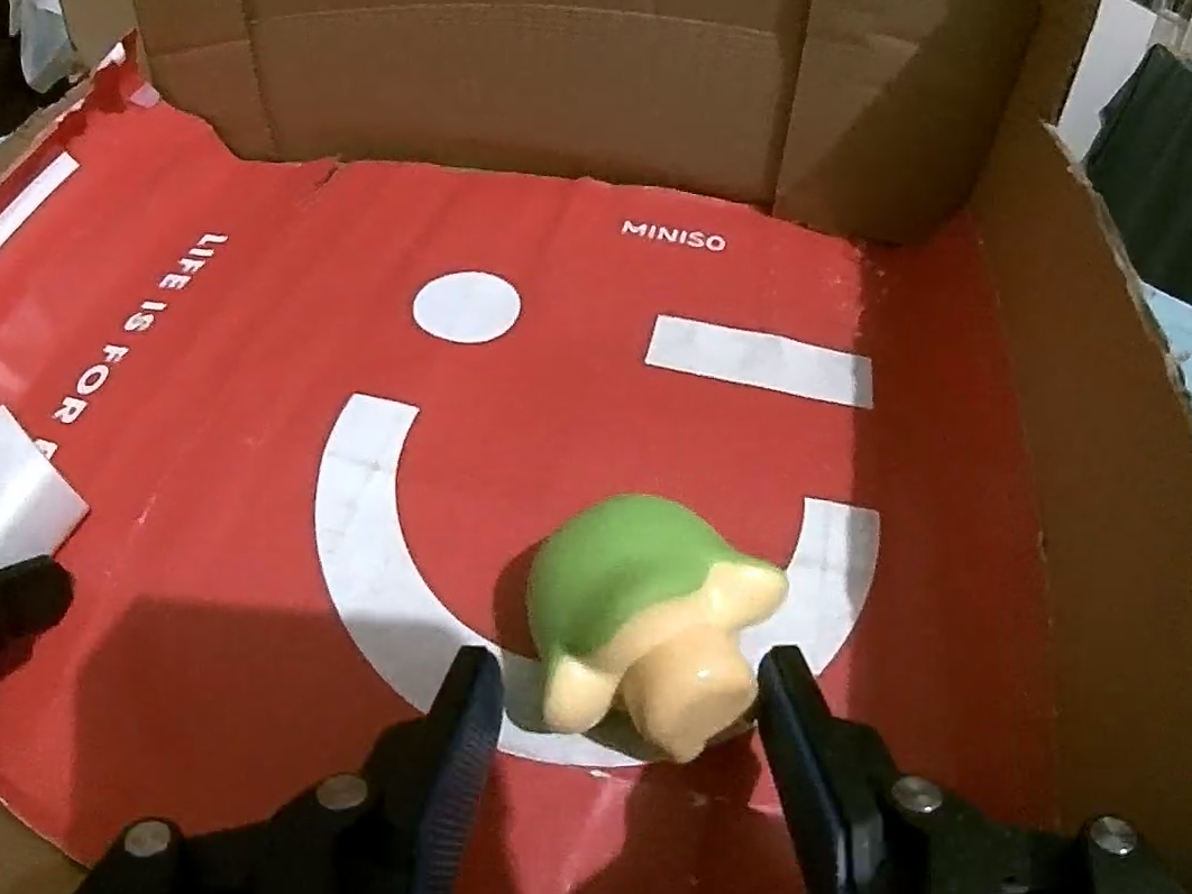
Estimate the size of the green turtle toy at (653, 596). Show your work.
Real size ≈ 3.6 cm
Endpoints: (621, 706), (681, 506)
Size in pixels = √((681 - 621)² + (706 - 506)²) = 209 px
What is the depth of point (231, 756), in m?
0.12
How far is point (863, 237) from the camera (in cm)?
22.3
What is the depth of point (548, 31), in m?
0.19
